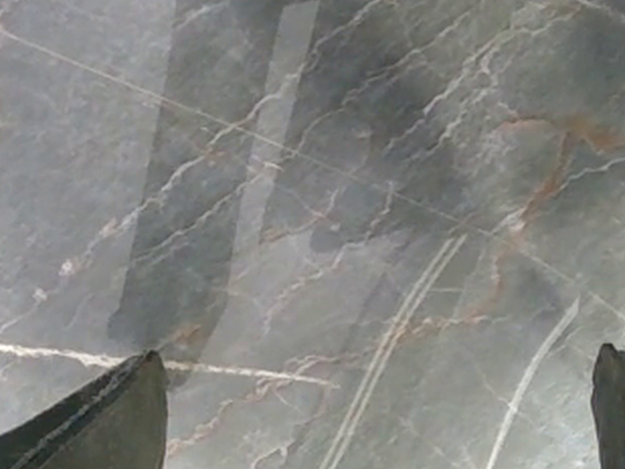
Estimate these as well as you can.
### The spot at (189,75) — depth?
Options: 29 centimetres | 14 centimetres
14 centimetres

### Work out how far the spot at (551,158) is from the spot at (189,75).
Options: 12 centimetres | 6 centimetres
6 centimetres

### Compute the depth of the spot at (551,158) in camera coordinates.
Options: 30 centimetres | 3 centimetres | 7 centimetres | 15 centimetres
15 centimetres

